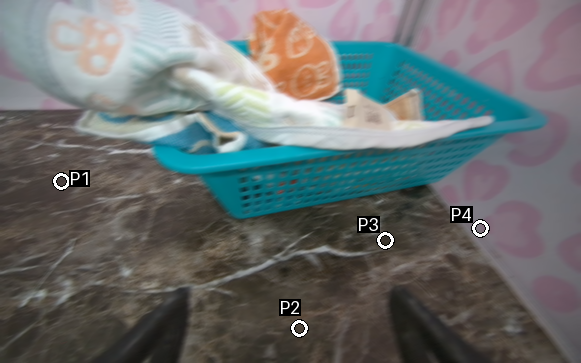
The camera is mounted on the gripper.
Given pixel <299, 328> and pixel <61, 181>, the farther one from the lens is pixel <61, 181>.
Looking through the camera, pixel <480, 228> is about 28.4 centimeters away.
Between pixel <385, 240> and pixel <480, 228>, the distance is 17.8 centimeters.
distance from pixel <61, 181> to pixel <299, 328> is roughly 31.2 centimeters
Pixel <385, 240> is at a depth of 21.6 centimeters.
